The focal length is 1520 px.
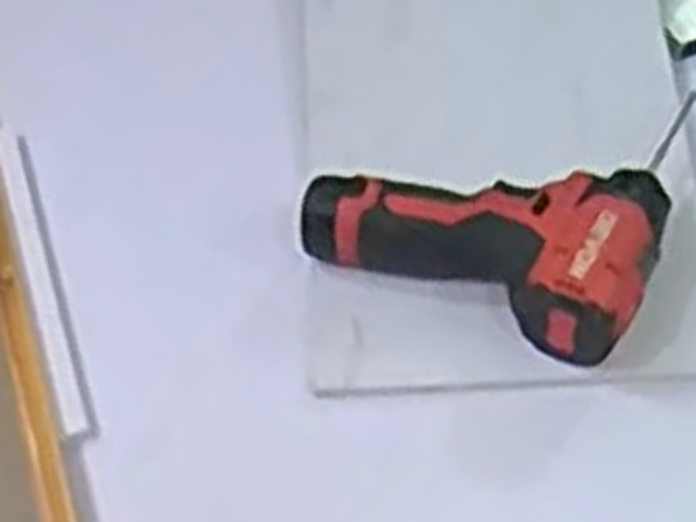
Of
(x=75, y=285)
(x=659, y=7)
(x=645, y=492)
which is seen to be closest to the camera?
(x=645, y=492)

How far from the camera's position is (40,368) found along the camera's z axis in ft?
2.72

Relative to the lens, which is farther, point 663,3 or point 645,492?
point 663,3

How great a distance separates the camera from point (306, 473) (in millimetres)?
787

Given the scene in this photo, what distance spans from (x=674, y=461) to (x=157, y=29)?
17.79 inches

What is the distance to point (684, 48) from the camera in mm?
981

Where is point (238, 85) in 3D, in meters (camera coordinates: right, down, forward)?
(-0.070, -0.113, 0.975)

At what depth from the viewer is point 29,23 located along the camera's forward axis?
1018 millimetres

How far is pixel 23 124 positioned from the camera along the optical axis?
3.148ft

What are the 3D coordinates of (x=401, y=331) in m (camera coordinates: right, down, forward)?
(0.030, 0.039, 0.840)

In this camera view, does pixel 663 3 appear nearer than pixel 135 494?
No

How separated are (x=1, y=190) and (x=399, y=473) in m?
0.32

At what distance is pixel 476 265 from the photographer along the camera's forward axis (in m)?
0.84

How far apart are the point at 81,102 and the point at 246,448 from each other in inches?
11.26

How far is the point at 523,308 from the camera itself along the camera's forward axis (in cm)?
81.0

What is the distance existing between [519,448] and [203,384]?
173 mm

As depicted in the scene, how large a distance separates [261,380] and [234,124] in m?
0.19

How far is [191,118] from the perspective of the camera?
95.4 cm

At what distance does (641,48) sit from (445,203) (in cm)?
21.7

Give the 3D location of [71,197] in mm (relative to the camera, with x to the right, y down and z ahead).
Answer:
(-168, -39, 918)

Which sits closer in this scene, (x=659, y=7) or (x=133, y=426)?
(x=133, y=426)

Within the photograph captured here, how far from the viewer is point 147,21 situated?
1011 mm

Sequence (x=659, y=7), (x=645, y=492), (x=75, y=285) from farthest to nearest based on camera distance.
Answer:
(x=659, y=7) > (x=75, y=285) > (x=645, y=492)
